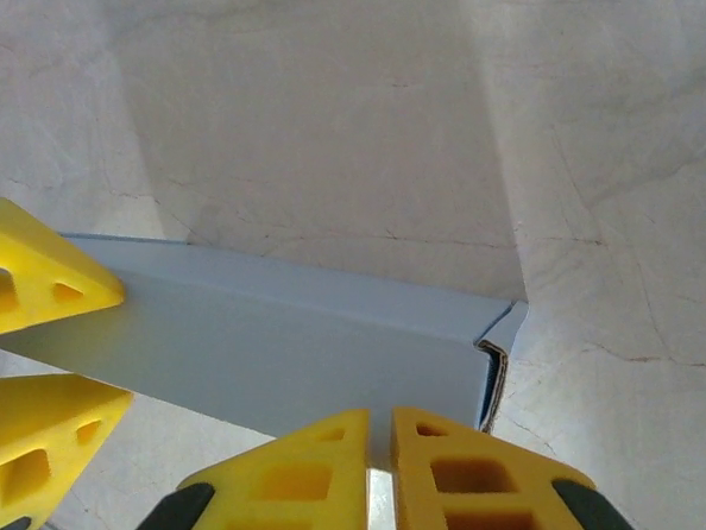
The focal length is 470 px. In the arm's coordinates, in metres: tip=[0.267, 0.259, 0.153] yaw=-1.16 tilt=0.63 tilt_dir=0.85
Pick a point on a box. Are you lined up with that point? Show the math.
Box: at (307, 340)
Going straight down, the gripper lands at: (466, 358)
Gap right in the image ≈ -0.018 m
Gap up in the image ≈ 0.018 m
Image right, in the arm's axes = (cos(yaw), sin(yaw)) = (cos(-1.16), sin(-1.16)) = (0.399, -0.917)
Image up, in the arm's axes = (-sin(yaw), cos(yaw)) = (0.917, 0.399)
Move = gap right × image right + gap up × image up = -0.018 × (0.399, -0.917) + 0.018 × (0.917, 0.399) = (0.009, 0.024) m
Target = tip + move = (0.267, 0.259) + (0.009, 0.024) = (0.276, 0.283) m
Distance to move = √(0.009² + 0.024²) = 0.026 m
Lined up (within 0.02 m)? 0.026 ≥ 0.02, so no
